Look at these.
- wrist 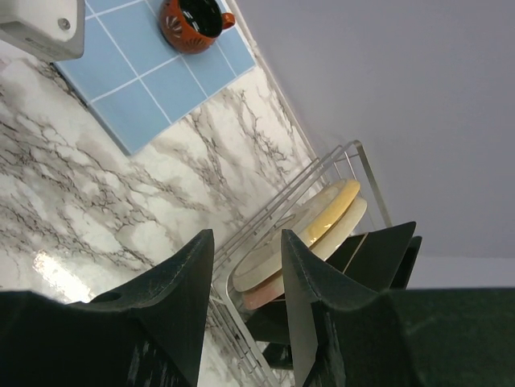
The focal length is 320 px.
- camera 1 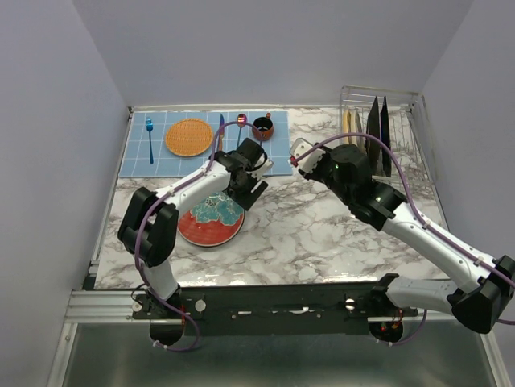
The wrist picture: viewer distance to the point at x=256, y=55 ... 58 centimeters
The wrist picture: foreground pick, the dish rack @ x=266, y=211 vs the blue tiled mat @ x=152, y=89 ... the blue tiled mat
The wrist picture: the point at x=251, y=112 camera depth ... 55 centimeters
